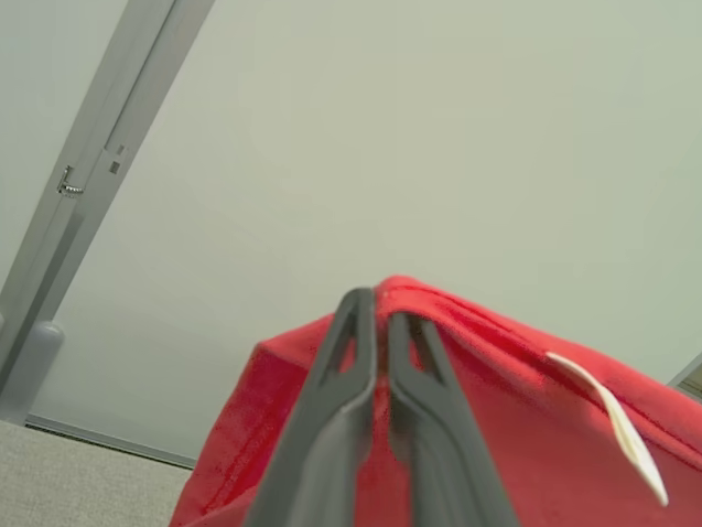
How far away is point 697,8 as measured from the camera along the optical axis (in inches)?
22.88

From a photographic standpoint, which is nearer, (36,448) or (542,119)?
(36,448)

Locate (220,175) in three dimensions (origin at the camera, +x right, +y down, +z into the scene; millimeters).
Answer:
(-142, -96, 599)

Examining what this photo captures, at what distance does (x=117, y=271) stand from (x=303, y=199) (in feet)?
0.774

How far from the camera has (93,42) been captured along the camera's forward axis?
506 millimetres

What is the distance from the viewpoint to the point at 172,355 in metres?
0.708

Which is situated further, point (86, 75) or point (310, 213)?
point (310, 213)

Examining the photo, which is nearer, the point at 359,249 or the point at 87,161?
the point at 87,161

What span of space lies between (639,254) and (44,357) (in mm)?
795

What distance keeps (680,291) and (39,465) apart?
2.726 ft

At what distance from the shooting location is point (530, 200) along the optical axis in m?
0.671

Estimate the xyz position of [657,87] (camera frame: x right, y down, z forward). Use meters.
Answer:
(0.358, -0.206, 0.622)

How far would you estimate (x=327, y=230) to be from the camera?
0.651 meters

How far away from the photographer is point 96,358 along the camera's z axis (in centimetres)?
69.2

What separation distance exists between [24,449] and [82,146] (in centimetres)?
30.9

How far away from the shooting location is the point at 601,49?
0.588 metres

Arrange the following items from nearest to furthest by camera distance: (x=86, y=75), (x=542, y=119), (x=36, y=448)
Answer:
(x=36, y=448)
(x=86, y=75)
(x=542, y=119)

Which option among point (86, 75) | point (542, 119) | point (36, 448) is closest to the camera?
point (36, 448)

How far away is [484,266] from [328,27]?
35.3 cm

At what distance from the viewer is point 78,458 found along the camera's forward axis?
39.3cm

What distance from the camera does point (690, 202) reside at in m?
0.712

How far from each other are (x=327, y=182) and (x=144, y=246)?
0.734 ft

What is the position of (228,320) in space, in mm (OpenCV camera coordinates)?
(-157, 73, 695)
